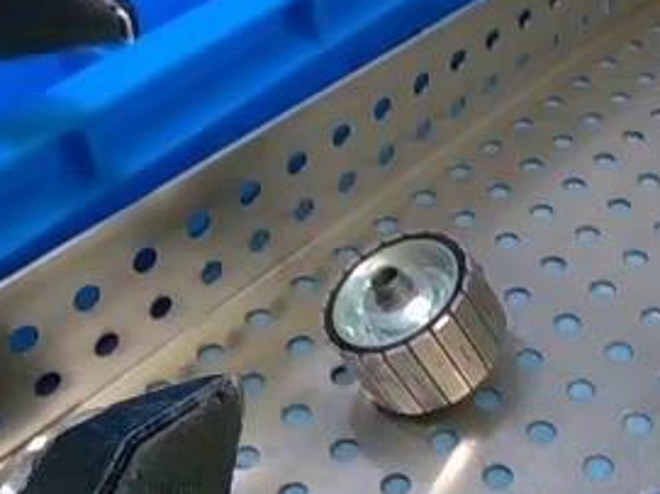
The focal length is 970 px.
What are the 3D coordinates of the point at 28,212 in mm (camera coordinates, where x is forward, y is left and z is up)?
(212, 63, 7)

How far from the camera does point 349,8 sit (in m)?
0.262

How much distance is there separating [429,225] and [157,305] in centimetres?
7.5

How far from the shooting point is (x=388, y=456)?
0.207 m

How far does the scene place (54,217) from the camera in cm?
21.4

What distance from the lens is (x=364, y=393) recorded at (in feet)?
0.724

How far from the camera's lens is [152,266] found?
0.225 metres

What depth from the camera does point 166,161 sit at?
0.769 feet

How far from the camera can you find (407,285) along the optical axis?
20.4 cm

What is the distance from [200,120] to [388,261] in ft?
0.192

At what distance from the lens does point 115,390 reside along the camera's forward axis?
0.230 metres

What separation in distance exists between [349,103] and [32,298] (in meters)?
0.091

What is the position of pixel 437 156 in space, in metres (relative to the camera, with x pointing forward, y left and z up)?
(0.281, -0.031, 0.026)

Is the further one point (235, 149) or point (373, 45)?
point (373, 45)

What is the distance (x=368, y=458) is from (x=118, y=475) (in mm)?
137

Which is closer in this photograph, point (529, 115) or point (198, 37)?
point (198, 37)

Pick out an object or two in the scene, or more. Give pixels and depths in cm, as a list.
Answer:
- single roller (410,327): 19.7 cm
